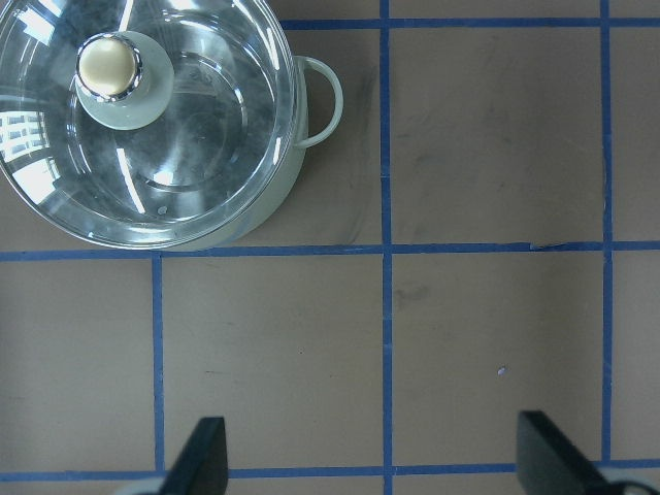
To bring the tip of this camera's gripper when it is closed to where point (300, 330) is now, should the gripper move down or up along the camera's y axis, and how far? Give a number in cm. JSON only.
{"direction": "down", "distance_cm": 3.1}

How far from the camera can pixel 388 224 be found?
0.502m

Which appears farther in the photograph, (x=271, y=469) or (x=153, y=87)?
(x=271, y=469)

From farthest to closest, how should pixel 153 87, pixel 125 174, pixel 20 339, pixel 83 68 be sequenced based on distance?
pixel 20 339, pixel 125 174, pixel 153 87, pixel 83 68

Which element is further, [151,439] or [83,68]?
[151,439]

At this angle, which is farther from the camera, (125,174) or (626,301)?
(626,301)

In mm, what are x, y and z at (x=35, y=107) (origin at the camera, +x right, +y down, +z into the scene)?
(-247, -112, 390)

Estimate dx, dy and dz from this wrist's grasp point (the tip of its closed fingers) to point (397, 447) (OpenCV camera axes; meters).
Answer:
(0.054, 0.156, 0.348)

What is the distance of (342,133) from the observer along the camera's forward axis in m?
0.499

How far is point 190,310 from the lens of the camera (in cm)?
50.3

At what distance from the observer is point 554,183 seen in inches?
19.75

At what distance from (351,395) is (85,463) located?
0.293 metres

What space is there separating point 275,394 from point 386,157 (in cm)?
27.6

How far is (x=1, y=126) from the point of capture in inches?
14.47

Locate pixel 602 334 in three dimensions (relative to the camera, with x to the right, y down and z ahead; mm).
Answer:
(284, 96, 506)

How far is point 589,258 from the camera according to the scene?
504mm

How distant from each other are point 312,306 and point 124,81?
284 millimetres

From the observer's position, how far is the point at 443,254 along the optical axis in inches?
19.80

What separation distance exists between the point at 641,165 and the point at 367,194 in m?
0.292

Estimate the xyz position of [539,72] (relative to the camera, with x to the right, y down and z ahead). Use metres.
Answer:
(0.213, -0.180, 0.498)

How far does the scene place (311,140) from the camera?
38.5cm

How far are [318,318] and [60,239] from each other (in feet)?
0.930

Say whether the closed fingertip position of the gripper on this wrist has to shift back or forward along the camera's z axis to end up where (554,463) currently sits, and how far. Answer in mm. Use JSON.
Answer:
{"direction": "back", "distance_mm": 39}

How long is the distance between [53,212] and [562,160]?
0.481 meters

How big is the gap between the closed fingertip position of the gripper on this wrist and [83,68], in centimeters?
28.2

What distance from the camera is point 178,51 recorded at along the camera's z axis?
440mm

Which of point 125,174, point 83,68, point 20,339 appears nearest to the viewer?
point 83,68
